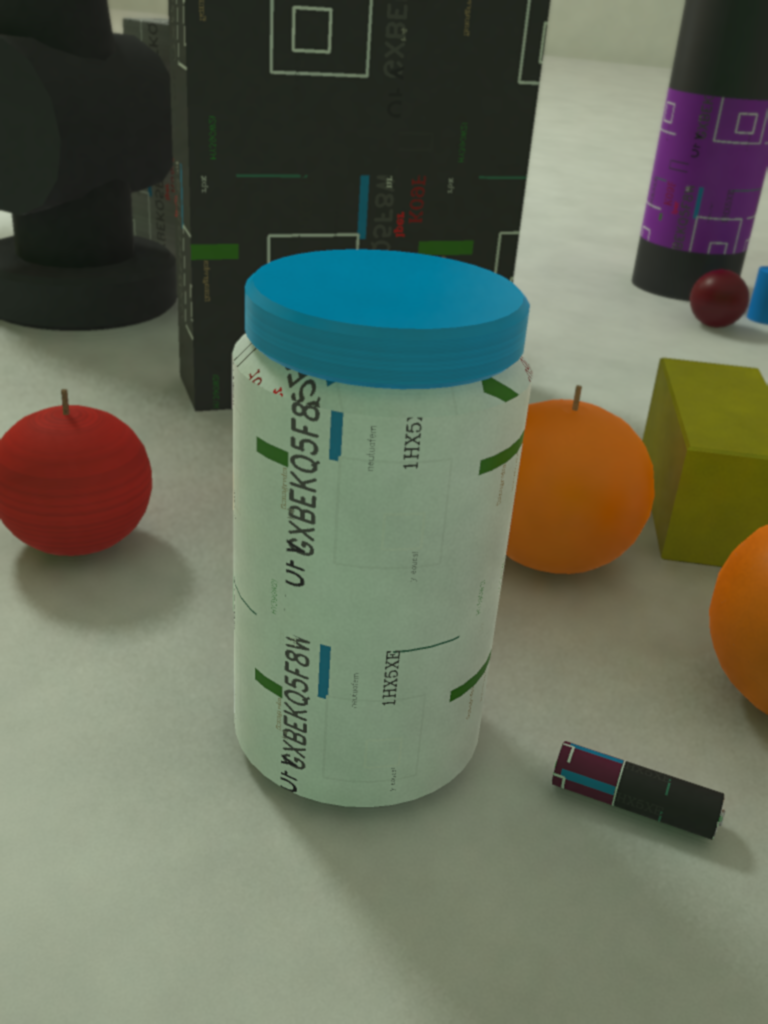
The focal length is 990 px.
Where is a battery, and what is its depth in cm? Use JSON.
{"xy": [639, 790], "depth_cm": 29.9}
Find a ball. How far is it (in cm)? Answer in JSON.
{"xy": [719, 298], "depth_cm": 72.8}
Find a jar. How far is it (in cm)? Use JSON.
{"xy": [371, 516], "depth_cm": 24.6}
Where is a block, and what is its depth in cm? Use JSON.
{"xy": [707, 458], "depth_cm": 41.7}
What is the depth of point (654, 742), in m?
0.337
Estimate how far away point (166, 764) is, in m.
0.312
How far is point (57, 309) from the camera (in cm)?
63.9
